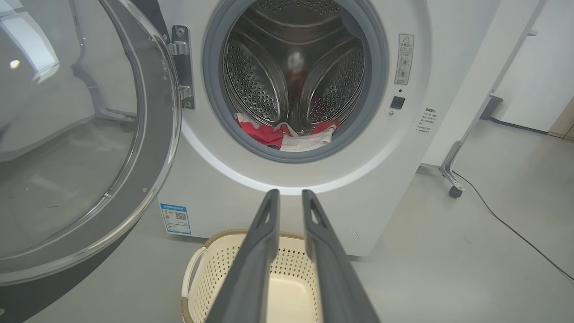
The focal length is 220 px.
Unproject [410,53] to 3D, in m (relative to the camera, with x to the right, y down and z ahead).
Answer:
(0.217, -0.212, 0.378)

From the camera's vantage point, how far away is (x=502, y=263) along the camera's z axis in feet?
2.447

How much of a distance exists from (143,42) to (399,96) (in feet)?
1.382

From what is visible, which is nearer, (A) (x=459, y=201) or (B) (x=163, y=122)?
(B) (x=163, y=122)

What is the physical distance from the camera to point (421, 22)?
1.143 ft

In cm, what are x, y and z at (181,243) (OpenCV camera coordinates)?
(-29.6, 19.9, 60.6)

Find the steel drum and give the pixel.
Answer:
(255, 80)

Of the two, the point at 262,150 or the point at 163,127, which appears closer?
the point at 163,127

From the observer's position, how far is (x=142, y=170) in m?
0.300

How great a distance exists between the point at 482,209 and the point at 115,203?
4.507 ft

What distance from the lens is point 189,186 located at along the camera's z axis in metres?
0.506

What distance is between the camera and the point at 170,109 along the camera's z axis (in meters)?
0.275

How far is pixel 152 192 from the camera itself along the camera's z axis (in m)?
0.290

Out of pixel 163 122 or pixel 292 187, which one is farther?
pixel 292 187

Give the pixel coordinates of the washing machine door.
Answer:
[67,148]

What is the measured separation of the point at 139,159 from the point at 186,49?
0.679 feet

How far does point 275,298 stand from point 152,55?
55.4cm

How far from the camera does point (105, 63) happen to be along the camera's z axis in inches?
9.97

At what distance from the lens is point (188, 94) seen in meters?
0.406
